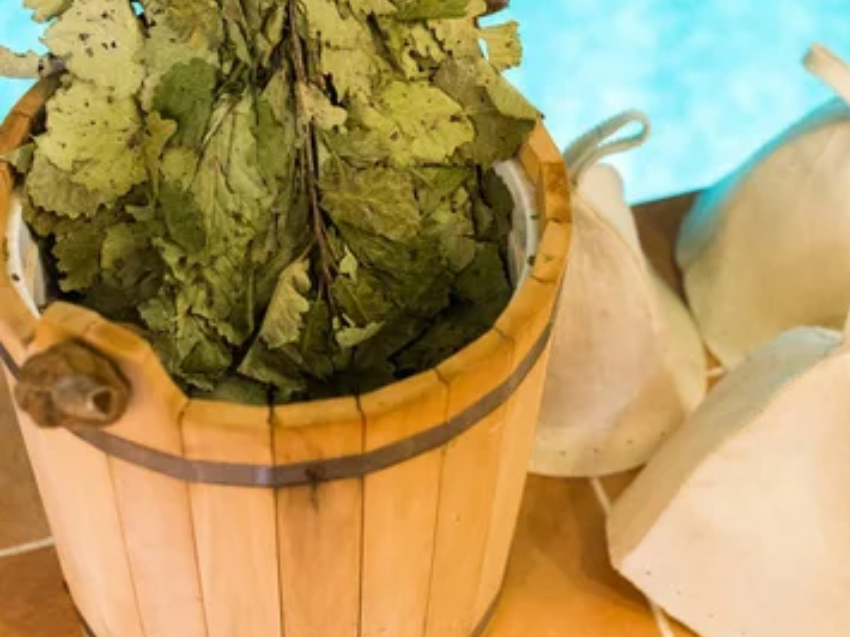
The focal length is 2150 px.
### Estimate how far from the lens the beige sauna hat seen at (614, 331) is. Tell me briefly.
Depth: 1.49 m.

